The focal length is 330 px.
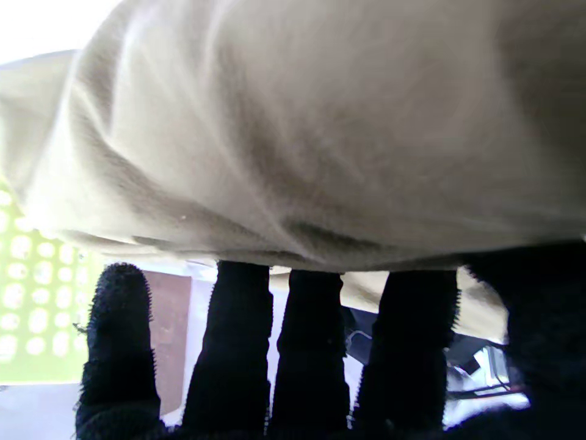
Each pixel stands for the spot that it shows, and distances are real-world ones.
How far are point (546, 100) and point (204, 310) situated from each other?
0.683 metres

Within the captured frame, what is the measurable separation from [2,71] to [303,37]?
0.519ft

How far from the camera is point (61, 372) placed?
24.4 centimetres

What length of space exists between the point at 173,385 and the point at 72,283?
39.7 centimetres

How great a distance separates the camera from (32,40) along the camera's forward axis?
0.457 ft

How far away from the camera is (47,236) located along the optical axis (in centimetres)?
26.2

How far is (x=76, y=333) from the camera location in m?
0.262

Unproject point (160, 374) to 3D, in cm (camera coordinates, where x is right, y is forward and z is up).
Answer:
(-22.9, 57.6, -26.9)

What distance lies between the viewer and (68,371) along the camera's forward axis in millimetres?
247

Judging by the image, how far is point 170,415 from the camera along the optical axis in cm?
56.9

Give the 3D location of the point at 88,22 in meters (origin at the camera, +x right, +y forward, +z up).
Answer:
(-0.086, 0.141, 0.083)

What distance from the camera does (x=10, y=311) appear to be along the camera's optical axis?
23.3 centimetres

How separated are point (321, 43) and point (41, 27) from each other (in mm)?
148

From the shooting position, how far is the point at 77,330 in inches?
10.37

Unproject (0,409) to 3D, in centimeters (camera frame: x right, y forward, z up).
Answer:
(-36.6, 41.1, -23.8)

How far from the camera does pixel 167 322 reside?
0.605 metres
